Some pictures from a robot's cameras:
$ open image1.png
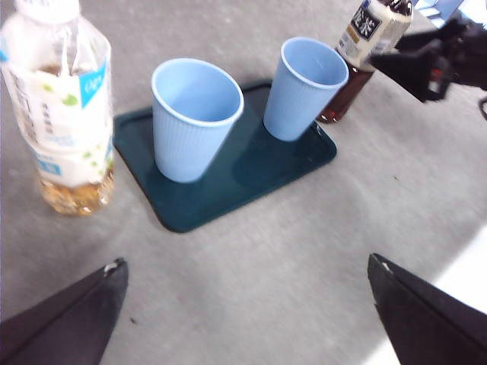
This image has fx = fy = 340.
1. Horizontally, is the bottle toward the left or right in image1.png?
Left.
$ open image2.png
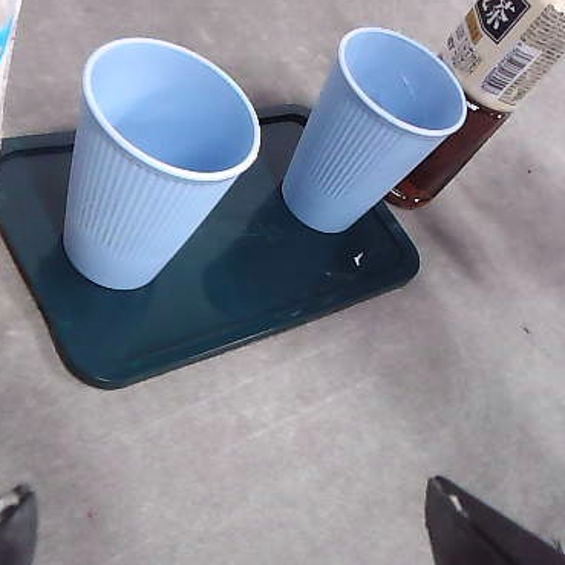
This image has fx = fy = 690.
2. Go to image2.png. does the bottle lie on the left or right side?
Right.
